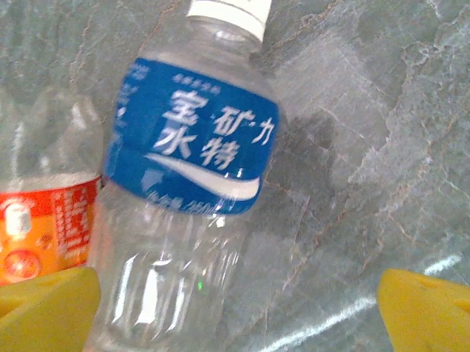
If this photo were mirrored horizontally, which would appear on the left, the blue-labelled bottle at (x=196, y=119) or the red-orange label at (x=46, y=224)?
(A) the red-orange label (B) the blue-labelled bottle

B

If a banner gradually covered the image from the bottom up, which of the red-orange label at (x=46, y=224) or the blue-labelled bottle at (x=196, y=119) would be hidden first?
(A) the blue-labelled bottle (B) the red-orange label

B

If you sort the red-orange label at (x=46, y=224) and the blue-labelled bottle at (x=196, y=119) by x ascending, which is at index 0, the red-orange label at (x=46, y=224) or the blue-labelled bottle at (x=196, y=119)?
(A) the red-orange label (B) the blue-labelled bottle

A

